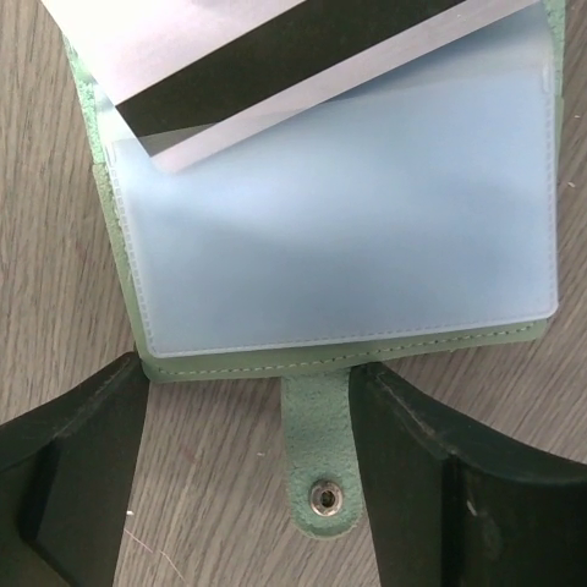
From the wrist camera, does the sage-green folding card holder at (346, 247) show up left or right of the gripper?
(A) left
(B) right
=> B
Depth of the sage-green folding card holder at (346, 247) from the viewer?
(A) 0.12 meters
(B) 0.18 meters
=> A
